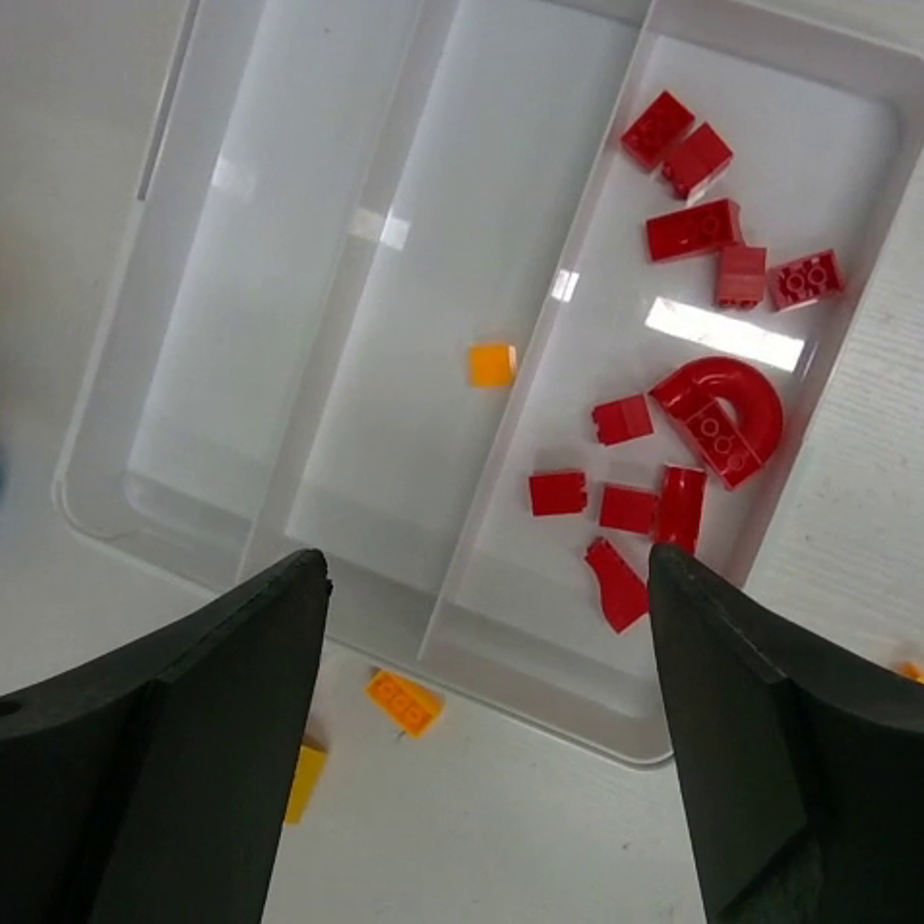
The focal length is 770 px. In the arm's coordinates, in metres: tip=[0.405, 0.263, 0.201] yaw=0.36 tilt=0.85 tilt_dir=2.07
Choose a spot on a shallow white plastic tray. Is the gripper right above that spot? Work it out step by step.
Shallow white plastic tray: at (374, 196)
Where the gripper would land: (567, 500)
Gap right in the image: about -0.077 m
Gap up in the image: about 0.124 m
Image right, in the arm's axes = (cos(yaw), sin(yaw)) = (cos(0.36), sin(0.36)) = (0.936, 0.352)
Image up, in the arm's axes = (-sin(yaw), cos(yaw)) = (-0.352, 0.936)
Move = gap right * image right + gap up * image up = -0.077 * (0.936, 0.352) + 0.124 * (-0.352, 0.936) = (-0.116, 0.089) m
Target = tip + move = (0.405, 0.263) + (-0.116, 0.089) = (0.289, 0.352) m
Distance to move = sqrt((-0.116)^2 + 0.089^2) = 0.146 m
Lined up (within 0.02 m)? 0.146 >= 0.02, so no
